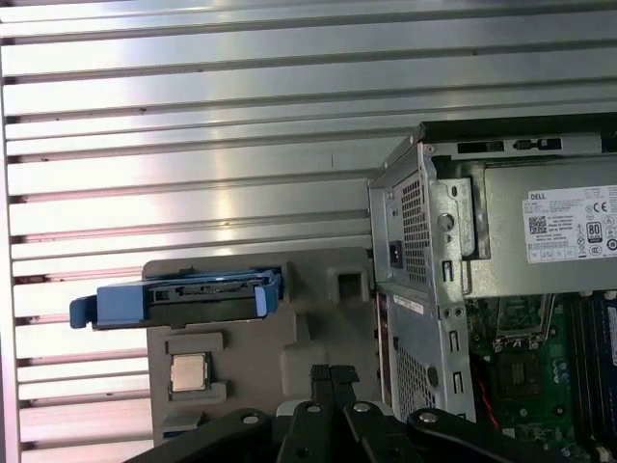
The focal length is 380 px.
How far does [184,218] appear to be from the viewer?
0.380 m

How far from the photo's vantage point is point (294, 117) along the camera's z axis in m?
0.386

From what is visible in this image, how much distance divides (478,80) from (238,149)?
257mm

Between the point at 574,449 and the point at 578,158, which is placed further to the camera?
the point at 574,449

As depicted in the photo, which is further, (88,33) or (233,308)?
(88,33)

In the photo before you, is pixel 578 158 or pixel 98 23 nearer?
pixel 578 158

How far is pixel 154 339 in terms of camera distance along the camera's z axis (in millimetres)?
364

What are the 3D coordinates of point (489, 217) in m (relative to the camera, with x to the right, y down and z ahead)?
(0.107, -0.011, 0.223)

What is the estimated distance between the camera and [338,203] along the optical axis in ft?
1.257

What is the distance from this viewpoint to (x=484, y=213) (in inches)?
8.37

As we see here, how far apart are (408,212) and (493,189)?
0.276ft

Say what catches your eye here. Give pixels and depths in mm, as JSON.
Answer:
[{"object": "disk", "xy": [207, 295], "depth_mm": 222}]

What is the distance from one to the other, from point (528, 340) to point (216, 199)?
32.9cm

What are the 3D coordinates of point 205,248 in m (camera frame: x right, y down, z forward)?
(-0.099, 0.012, 0.379)

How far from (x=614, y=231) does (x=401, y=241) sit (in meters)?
0.144

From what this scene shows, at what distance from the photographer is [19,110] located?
1.249 feet

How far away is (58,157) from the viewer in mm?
382

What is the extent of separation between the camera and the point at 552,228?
22.4 cm
